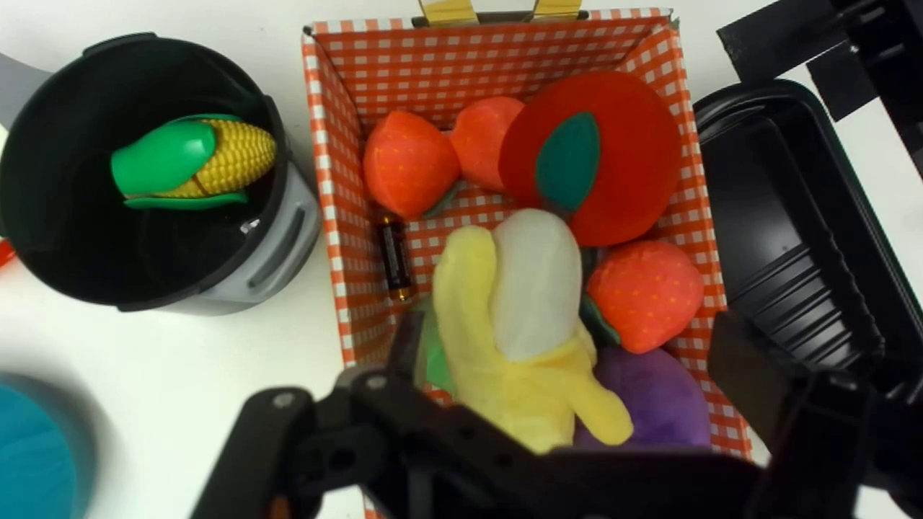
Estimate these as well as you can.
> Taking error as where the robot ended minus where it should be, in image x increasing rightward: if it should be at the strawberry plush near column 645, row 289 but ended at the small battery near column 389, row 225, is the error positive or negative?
Negative.
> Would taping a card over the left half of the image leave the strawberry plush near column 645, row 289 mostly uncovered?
Yes.
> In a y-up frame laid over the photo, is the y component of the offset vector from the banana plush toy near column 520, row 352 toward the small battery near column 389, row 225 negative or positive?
Positive.
